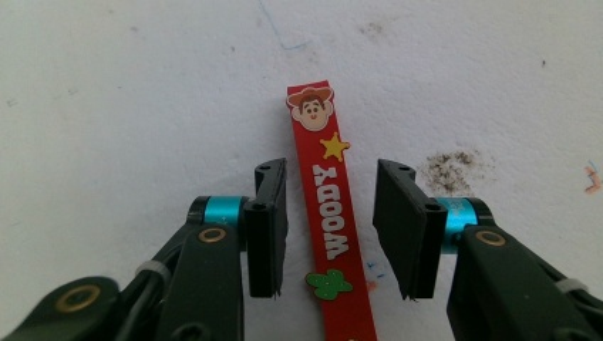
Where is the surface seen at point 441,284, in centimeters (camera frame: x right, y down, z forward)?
(4.6, 3.7, 10.0)

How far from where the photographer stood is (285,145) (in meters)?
0.13

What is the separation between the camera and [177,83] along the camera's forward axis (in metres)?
0.14

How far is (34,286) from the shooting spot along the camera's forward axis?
112 millimetres

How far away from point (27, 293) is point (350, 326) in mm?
117

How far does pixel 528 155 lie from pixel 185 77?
14.7 cm

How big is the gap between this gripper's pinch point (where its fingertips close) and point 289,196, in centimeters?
1.6

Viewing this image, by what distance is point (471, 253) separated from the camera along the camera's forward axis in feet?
0.21

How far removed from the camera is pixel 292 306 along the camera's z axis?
4.29 inches

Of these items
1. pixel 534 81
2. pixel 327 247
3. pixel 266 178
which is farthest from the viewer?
pixel 534 81

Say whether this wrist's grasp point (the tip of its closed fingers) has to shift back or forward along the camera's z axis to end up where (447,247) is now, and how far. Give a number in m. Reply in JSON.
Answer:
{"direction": "back", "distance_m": 0.039}

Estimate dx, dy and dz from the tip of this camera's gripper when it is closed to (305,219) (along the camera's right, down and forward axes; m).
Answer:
(-0.008, 0.011, 0.004)

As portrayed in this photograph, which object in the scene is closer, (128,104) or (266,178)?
(266,178)

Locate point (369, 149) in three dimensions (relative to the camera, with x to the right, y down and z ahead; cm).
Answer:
(2.7, -0.8, 12.5)

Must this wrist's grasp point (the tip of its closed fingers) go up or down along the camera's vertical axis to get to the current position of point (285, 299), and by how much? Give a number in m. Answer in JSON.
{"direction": "down", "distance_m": 0.038}

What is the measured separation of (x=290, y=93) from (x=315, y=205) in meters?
0.04

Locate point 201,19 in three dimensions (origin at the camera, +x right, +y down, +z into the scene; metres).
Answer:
(-0.047, -0.071, 0.145)

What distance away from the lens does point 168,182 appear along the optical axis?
122 mm

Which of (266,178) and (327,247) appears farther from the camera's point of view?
(327,247)

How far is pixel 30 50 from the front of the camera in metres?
0.14

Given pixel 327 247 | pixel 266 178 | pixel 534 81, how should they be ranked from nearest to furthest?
1. pixel 266 178
2. pixel 327 247
3. pixel 534 81

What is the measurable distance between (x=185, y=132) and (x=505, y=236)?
116mm

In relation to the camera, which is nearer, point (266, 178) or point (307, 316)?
point (266, 178)

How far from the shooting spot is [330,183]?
110 mm

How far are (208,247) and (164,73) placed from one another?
10.3 cm

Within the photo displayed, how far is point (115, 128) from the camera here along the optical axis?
130 millimetres

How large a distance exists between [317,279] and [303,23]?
0.368 ft
